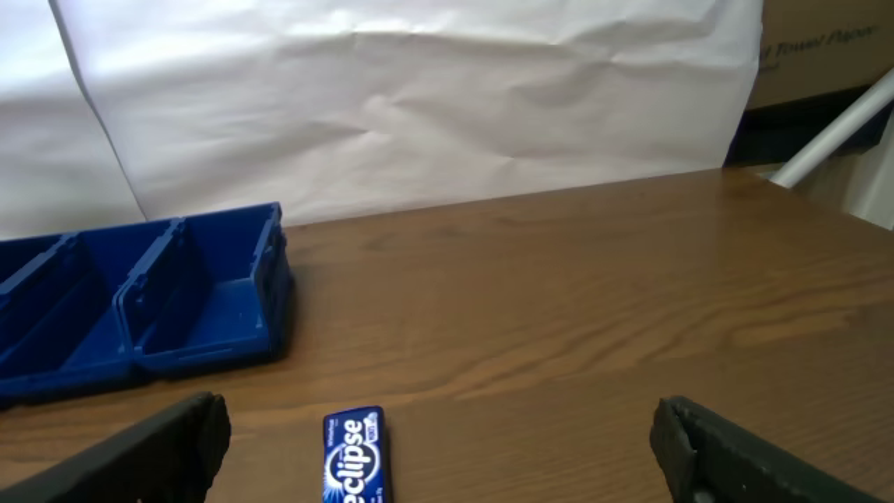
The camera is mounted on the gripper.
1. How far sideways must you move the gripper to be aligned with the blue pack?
0.057 m to the left
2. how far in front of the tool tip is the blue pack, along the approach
0.119 m
